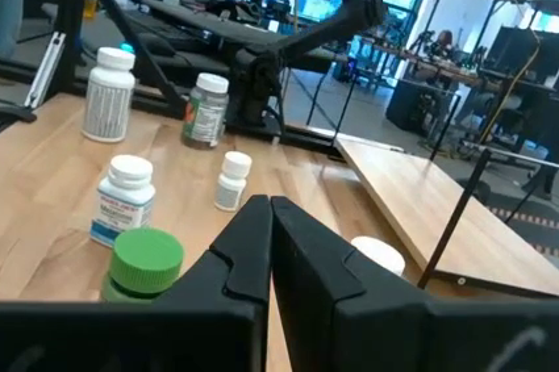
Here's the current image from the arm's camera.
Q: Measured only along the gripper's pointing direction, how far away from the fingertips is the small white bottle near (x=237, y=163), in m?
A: 0.371 meters
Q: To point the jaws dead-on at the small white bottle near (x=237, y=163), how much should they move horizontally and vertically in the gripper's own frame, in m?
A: 0.005 meters left; 0.152 meters down
